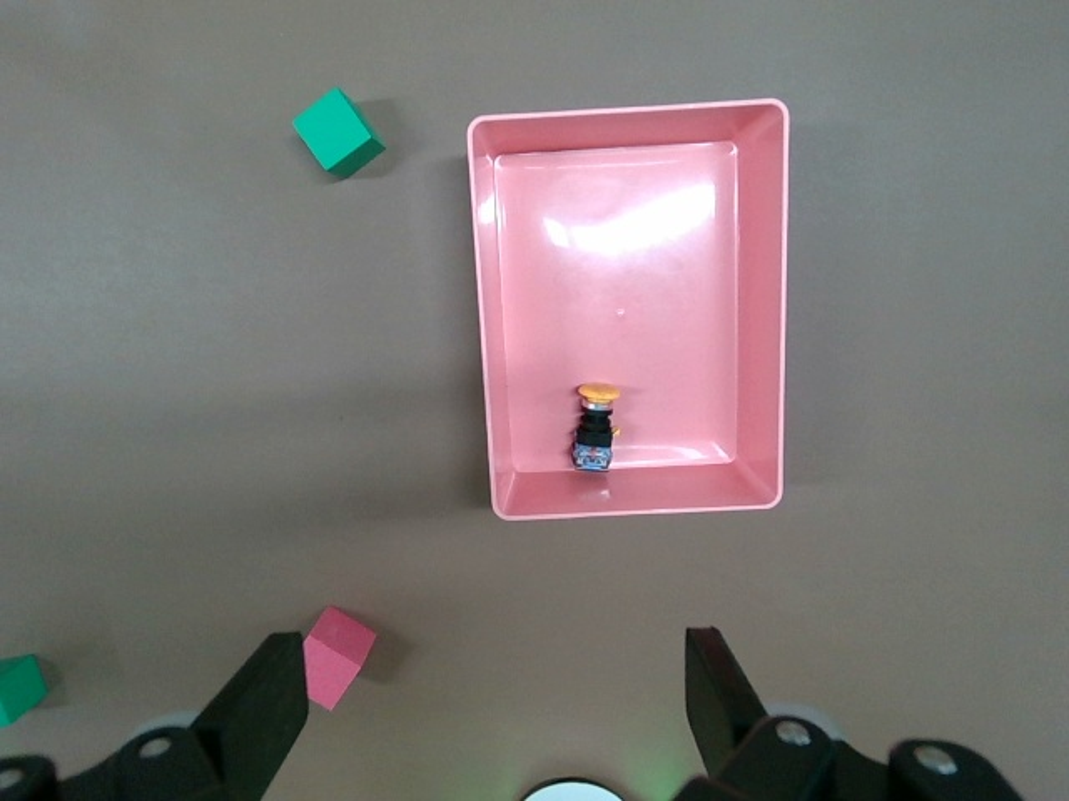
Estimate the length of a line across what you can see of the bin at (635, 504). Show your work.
Real size ~ 32.2 cm
Opposite edges: (626, 109), (649, 513)
Size in the image = sqrt((649 - 626)**2 + (513 - 109)**2) = 405 px
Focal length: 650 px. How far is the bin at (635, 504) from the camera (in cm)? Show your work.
Depth = focal length * real size / size in the image = 650 * 32.2 / 405 = 51.7 cm
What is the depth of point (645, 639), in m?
0.668
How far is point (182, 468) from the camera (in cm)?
64.2
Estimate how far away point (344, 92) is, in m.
0.570
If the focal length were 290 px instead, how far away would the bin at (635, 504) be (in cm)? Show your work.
Depth = focal length * real size / size in the image = 290 * 32.2 / 405 = 23.1 cm
